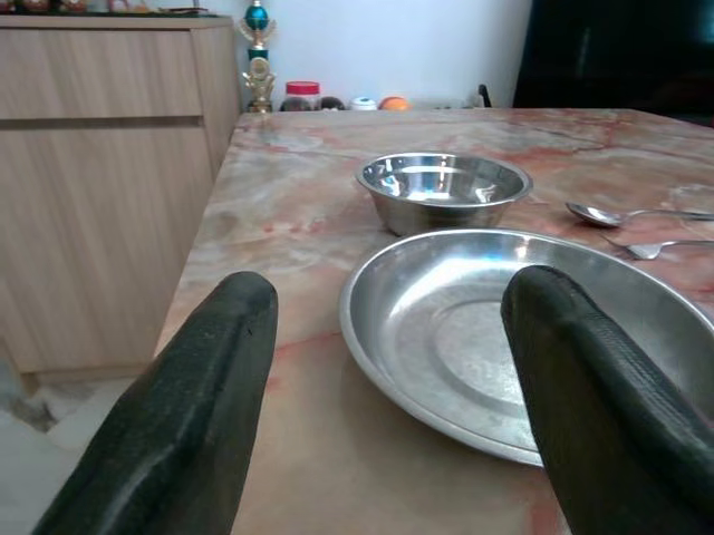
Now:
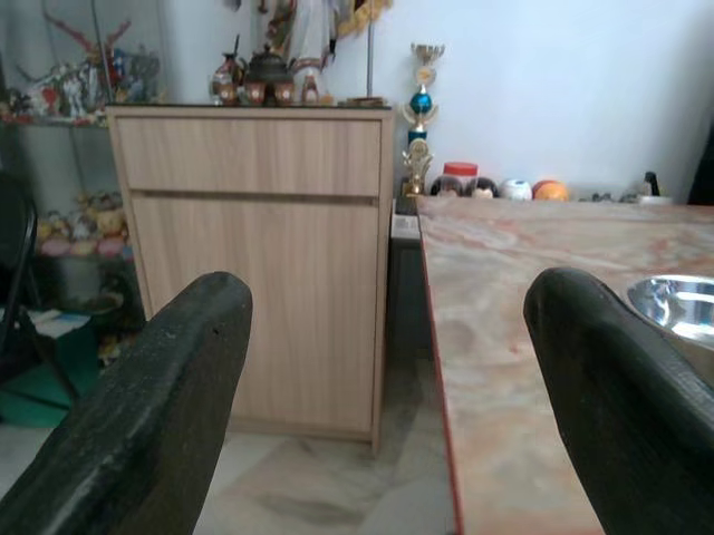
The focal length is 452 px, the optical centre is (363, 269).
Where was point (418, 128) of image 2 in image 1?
[258, 46]
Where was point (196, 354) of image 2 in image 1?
on the gripper
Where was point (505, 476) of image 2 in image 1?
hidden
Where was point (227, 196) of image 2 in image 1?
[28, 125]
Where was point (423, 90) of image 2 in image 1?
[257, 3]
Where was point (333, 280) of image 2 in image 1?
[170, 208]
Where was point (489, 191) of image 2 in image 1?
[335, 110]
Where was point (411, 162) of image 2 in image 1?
[253, 83]
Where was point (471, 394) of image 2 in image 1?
[209, 267]
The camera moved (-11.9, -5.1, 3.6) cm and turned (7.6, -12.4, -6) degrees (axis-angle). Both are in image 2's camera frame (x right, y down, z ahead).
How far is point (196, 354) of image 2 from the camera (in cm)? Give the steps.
Match in image 1: it moves with the camera, so can't triangulate
Depth ≈ 7.0 cm
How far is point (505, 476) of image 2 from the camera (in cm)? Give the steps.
Match in image 1: hidden, so can't triangulate
Depth ≈ 25.2 cm
